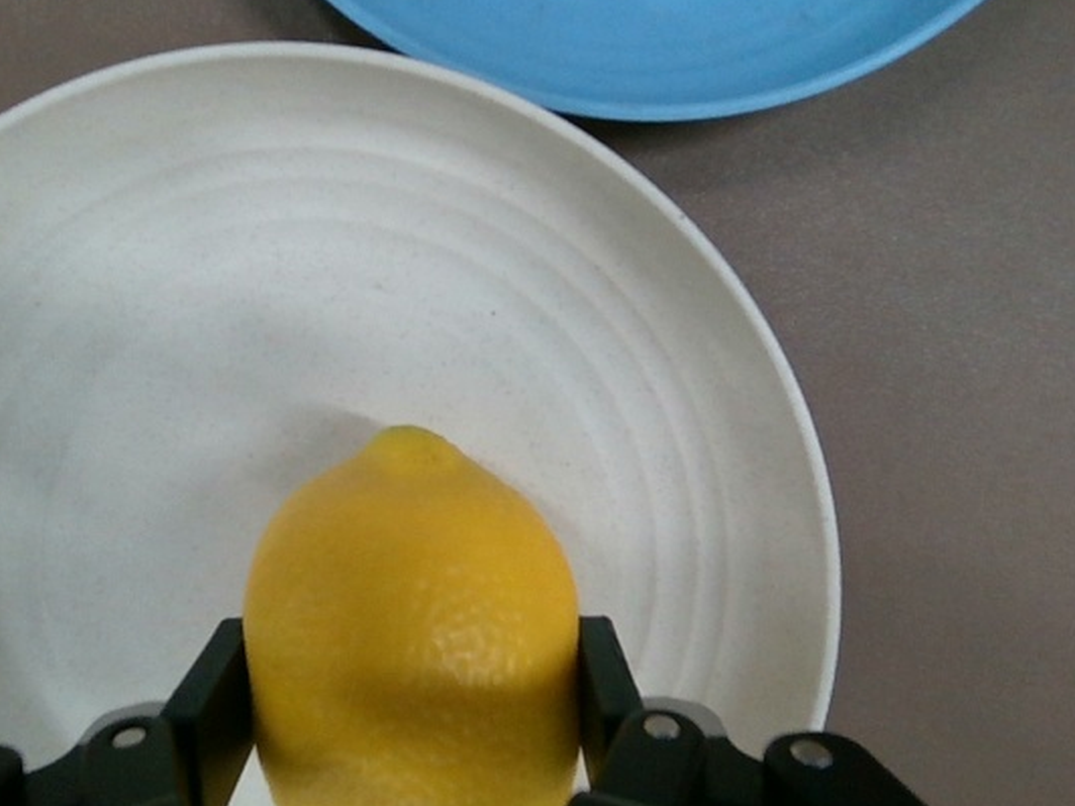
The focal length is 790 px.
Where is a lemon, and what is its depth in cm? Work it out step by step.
Pixel: (411, 609)
Edges: (245, 636), (576, 636)
Apparent size = 576 − 245 = 331 px
Real size ≈ 5.7 cm
Depth = focal length × real size / apparent size = 790 × 5.7 / 331 = 13.6 cm
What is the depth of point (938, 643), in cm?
18.7
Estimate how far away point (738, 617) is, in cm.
16.5
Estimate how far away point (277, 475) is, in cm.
18.1
